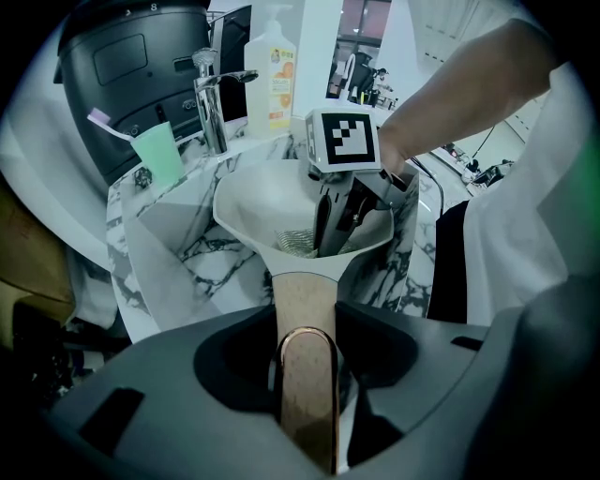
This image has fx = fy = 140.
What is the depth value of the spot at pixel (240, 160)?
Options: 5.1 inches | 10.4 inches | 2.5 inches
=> 10.4 inches
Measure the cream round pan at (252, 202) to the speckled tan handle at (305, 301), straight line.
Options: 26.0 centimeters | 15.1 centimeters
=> 26.0 centimeters
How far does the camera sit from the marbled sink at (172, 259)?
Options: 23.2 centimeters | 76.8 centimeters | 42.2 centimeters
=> 23.2 centimeters
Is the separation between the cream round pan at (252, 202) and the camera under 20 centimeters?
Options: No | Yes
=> No
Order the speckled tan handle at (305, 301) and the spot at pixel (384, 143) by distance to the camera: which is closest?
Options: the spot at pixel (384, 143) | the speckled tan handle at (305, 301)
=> the speckled tan handle at (305, 301)
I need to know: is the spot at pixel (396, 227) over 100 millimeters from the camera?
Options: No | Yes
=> Yes
